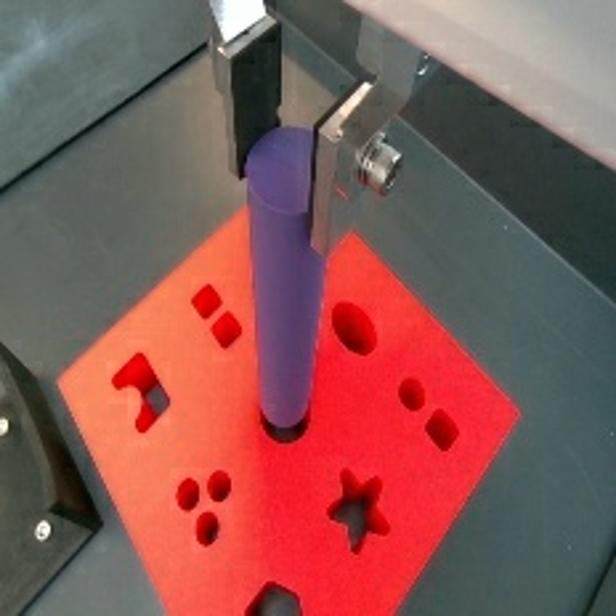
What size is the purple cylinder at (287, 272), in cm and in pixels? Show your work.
True span: about 14.4 cm
Edges: (278, 128), (297, 422)
Apparent span = sqrt((297 - 278)^2 + (422 - 128)^2) = 295 px
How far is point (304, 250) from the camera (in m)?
0.15
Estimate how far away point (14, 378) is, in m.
0.29
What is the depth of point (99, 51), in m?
0.46
